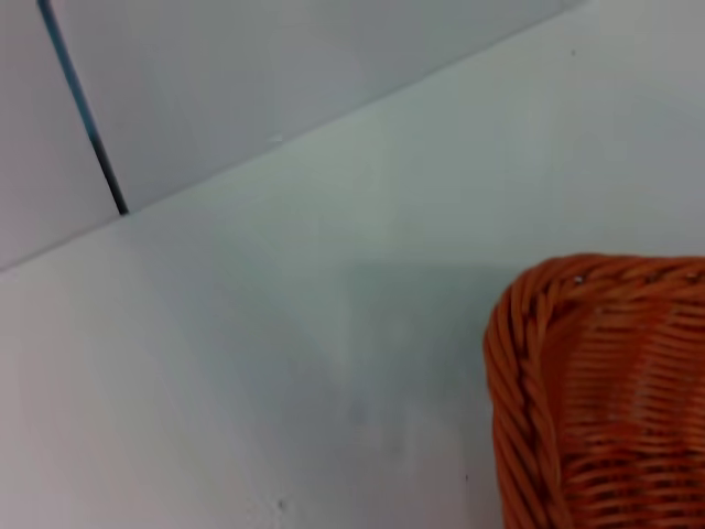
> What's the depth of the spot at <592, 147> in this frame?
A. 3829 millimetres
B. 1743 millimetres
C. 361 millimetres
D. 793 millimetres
C
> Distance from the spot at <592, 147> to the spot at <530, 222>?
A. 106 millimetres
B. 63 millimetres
B
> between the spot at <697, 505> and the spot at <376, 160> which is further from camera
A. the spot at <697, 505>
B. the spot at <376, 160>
B
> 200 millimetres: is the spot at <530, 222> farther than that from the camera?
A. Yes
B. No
A
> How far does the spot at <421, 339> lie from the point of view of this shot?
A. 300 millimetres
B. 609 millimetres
A
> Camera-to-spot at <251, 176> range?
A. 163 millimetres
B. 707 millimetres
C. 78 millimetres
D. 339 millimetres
D
